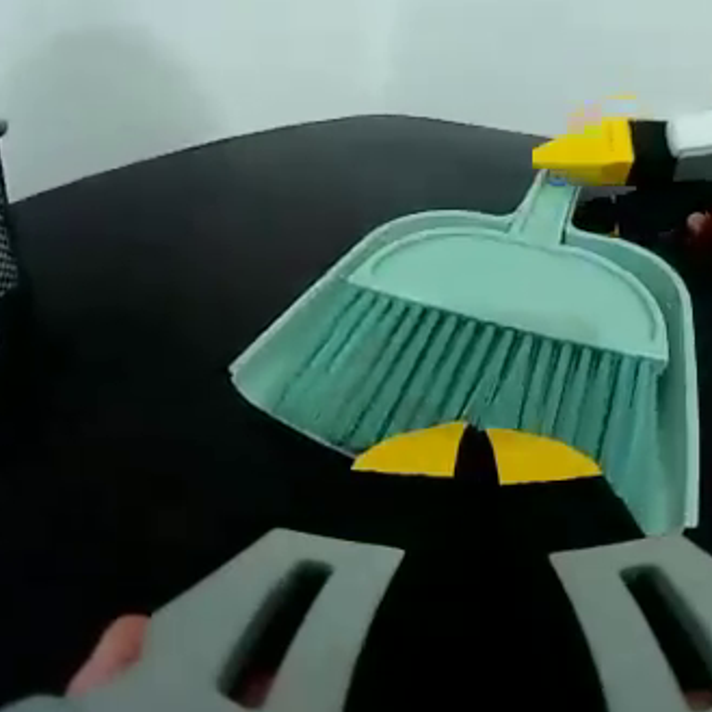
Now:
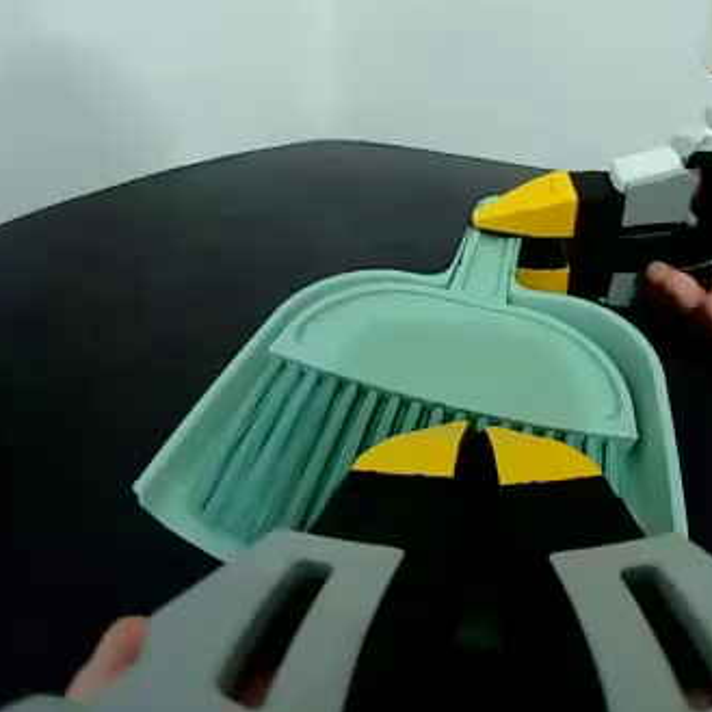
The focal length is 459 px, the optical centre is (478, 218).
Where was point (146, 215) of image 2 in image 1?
[212, 174]
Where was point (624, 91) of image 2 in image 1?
[666, 76]
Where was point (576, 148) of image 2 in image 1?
hidden
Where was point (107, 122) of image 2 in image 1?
[170, 90]
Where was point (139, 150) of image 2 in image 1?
[201, 117]
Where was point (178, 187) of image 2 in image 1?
[241, 151]
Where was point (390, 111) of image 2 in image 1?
[443, 88]
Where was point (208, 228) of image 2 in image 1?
[276, 185]
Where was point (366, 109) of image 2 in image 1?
[419, 86]
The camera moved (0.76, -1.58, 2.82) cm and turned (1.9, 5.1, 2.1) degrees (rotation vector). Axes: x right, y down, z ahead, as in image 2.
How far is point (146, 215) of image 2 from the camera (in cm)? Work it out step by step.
Match in image 1: (212, 174)
Lens distortion: too large to triangulate
Estimated depth ≈ 29.5 cm
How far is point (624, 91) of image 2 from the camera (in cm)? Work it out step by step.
Match in image 1: (666, 76)
Lens distortion: too large to triangulate
Estimated depth ≈ 49.6 cm
